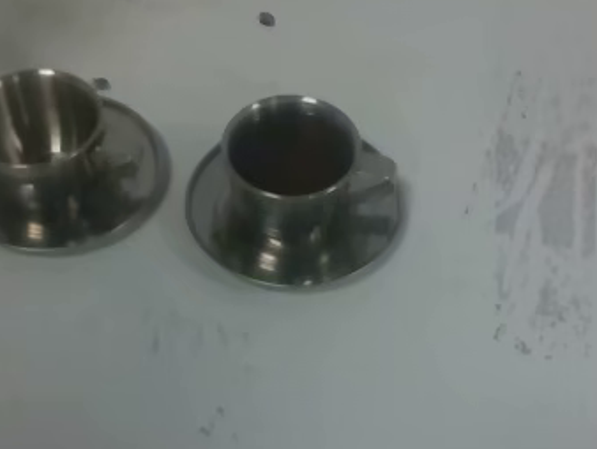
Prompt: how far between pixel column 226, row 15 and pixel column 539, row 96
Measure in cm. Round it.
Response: 16 cm

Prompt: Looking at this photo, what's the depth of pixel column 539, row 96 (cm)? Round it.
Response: 52 cm

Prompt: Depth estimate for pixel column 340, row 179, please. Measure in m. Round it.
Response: 0.43 m

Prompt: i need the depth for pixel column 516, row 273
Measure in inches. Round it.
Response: 18 in

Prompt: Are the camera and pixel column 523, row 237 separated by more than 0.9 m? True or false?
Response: false

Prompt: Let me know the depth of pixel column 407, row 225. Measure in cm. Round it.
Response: 47 cm

